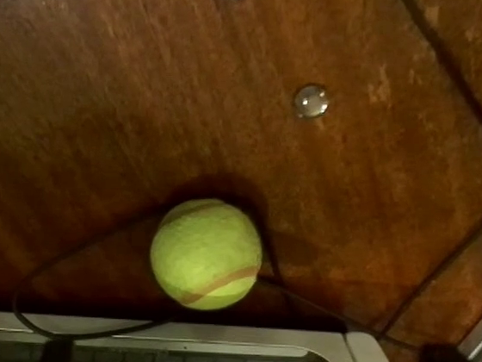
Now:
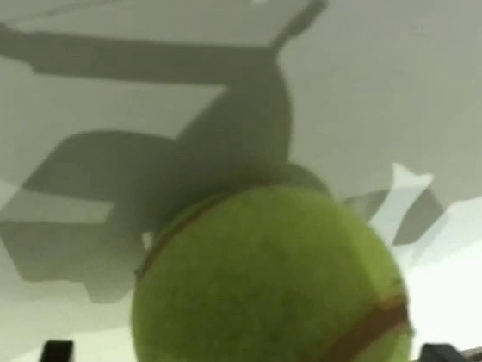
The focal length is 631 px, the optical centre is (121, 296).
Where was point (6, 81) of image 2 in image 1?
out of view
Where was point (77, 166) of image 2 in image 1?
out of view
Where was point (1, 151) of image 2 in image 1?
out of view
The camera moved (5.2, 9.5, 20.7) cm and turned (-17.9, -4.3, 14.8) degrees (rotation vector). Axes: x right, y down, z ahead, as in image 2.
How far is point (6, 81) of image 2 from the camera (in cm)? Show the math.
Match in image 1: out of view, so can't triangulate
Depth: about 12.0 cm
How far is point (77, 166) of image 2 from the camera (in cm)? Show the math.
Match in image 1: out of view, so can't triangulate
Depth: about 14.2 cm
